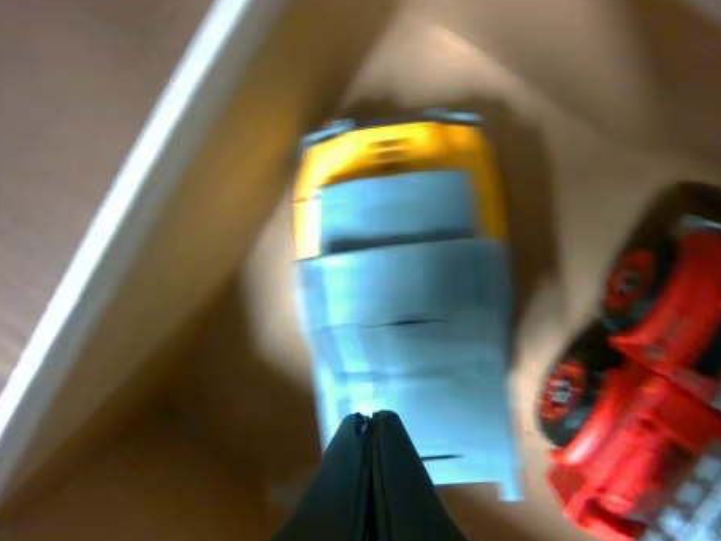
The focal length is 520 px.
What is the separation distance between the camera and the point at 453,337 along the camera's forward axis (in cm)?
13.1

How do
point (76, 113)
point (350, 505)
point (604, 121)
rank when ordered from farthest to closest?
1. point (76, 113)
2. point (604, 121)
3. point (350, 505)

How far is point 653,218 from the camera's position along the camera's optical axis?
176 millimetres

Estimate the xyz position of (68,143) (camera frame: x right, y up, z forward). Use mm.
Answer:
(-113, 49, 200)

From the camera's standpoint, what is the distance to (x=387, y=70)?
182 millimetres

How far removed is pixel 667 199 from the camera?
0.17m

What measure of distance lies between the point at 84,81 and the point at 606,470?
22.1 cm

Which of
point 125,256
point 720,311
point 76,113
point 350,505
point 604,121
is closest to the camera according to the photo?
point 350,505

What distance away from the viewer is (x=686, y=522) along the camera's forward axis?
0.11 metres

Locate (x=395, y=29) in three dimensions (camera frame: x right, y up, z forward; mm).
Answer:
(12, 85, 180)

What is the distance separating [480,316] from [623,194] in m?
0.09

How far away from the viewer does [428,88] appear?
18.0 centimetres

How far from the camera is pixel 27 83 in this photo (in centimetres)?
19.9

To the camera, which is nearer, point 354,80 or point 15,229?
point 354,80

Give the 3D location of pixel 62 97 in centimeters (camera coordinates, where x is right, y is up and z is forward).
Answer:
(-11.5, 6.7, 19.8)

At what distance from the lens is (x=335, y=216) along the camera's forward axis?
133mm

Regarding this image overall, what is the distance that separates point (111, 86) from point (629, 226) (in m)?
0.20

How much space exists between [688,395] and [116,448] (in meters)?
0.17

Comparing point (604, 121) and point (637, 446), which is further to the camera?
point (604, 121)

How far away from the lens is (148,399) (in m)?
0.19

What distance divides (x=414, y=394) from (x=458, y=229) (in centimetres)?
4.4

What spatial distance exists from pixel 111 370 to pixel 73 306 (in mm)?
45
